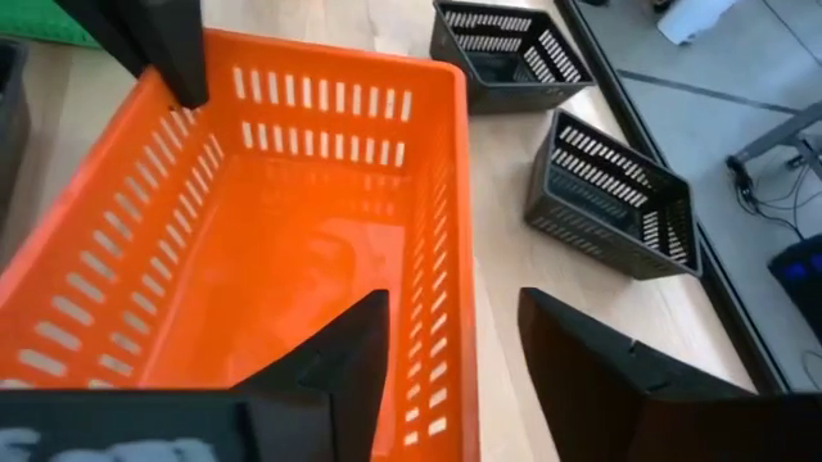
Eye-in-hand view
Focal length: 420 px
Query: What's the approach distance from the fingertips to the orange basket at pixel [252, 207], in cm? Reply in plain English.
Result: The gripper's remaining advance to be level with the orange basket at pixel [252, 207] is 8.8 cm.
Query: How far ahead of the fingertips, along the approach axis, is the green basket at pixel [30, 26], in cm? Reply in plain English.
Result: Depth-wise, along the approach, the green basket at pixel [30, 26] lies in front of the fingers by 20.8 cm.
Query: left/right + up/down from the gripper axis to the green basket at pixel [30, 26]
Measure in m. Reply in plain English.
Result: Aligning the claw with the green basket at pixel [30, 26] in the tool frame takes 0.264 m left and 0.089 m up.
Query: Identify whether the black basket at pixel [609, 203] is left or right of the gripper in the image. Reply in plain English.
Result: In the photo, the black basket at pixel [609, 203] is found to the right of the gripper.
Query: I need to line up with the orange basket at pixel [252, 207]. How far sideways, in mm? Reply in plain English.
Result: The side-to-side move that centers the gripper on the orange basket at pixel [252, 207] is 85 mm left.
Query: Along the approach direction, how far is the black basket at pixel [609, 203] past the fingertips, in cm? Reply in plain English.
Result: Looking down the gripper's axis, the fingertips are behind the black basket at pixel [609, 203] by 30.6 cm.
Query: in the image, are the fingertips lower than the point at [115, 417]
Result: No.
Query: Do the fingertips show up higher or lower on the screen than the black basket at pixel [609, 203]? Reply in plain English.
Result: The fingertips are lower in the image.
